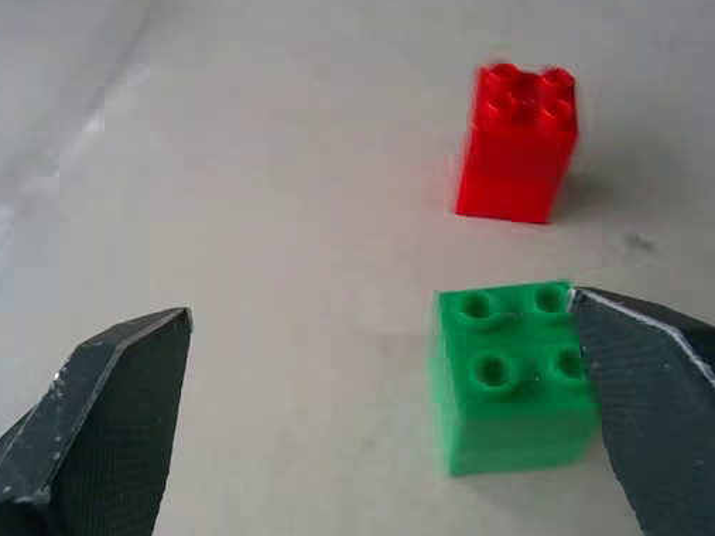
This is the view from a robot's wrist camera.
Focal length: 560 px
(1) what's the real distance point 684,439 to point 310,463
Solution: ~3.3 in.
(2) What depth does the camera see point 489,415 at?
Solution: ~4.4 in.
(3) distance point 489,415 and point 468,161
Solution: ~3.3 in.
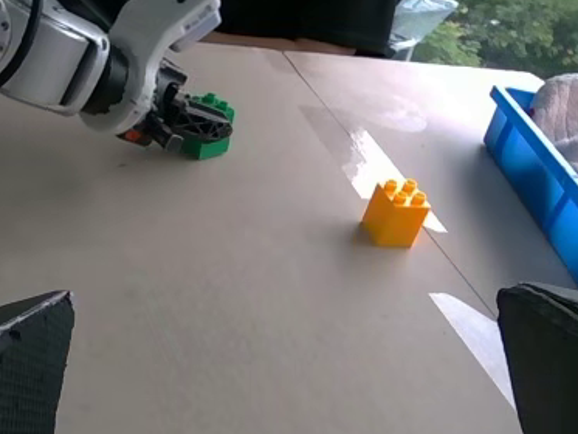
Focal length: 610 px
(4) what's the real distance point 299,392 to point 316,196
Solution: ~7.7 in.
(5) What depth does the camera see point 299,392 at?
Solution: ~12.5 in.
(6) distance point 273,357 and point 577,406
Solution: ~10.4 in.
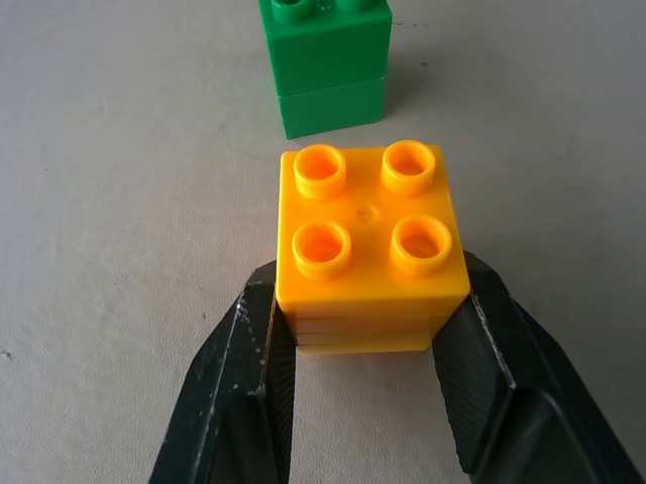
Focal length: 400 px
(7) what's the real distance point 374,354 to point 470,126
Solution: ~3.3 in.
(8) What depth does the camera see point 343,252 at?
Solution: ~2.7 in.
(9) distance point 303,69 and point 343,252
Solution: ~2.7 in.
